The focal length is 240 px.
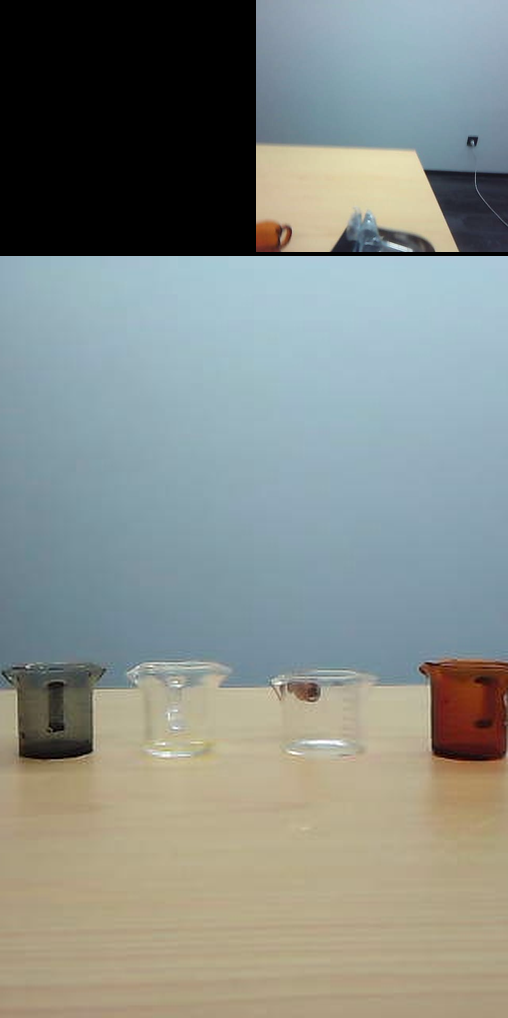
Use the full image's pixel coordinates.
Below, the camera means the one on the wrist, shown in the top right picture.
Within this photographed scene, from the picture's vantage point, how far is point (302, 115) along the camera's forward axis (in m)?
1.773

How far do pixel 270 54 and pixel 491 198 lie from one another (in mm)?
1931

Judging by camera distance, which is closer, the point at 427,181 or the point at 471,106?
the point at 427,181

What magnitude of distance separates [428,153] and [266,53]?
1.430m

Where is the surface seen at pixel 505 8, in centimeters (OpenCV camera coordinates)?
(85.8, -81.8, 165.4)

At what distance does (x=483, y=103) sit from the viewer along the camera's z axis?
1.919 meters

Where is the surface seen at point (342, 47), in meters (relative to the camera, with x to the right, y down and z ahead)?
(-0.273, -0.544, 1.650)

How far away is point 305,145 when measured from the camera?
1855 millimetres

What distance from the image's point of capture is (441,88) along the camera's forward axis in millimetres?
1851

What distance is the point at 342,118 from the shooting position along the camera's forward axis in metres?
1.832

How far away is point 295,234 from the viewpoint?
45.7cm

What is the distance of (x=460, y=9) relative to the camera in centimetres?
164.6

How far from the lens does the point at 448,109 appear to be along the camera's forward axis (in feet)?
6.296

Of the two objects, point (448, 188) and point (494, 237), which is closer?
point (494, 237)

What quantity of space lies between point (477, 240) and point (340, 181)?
1.215 m

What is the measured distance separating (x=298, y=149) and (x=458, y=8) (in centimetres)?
146.9

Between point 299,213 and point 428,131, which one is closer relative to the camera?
point 299,213
